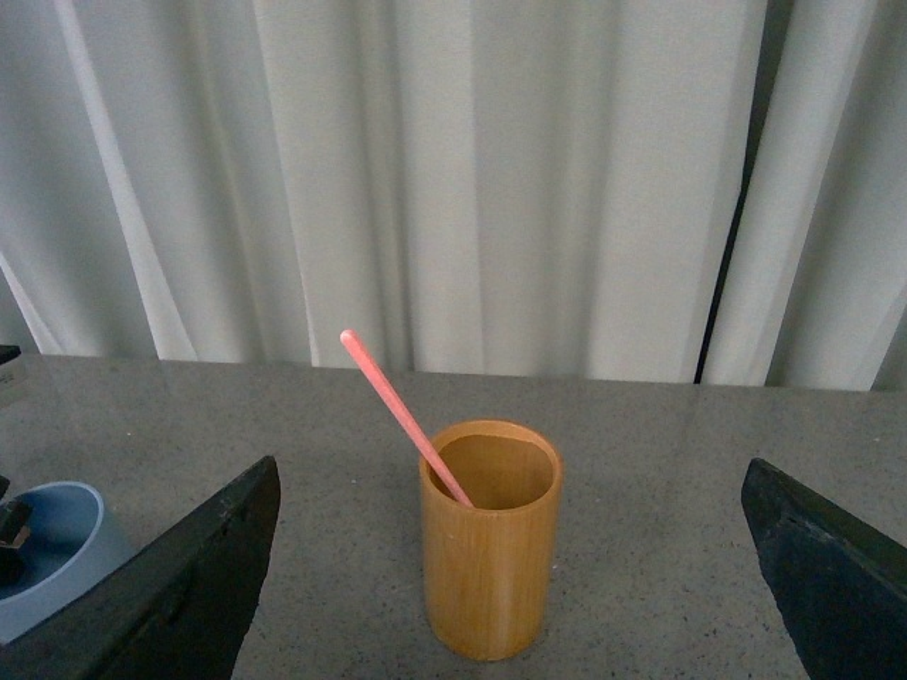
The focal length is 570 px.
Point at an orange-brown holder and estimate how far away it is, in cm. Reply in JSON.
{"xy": [491, 547], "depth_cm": 30.0}
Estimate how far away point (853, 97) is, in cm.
48.2
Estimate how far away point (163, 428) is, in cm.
57.4
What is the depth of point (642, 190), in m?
0.523
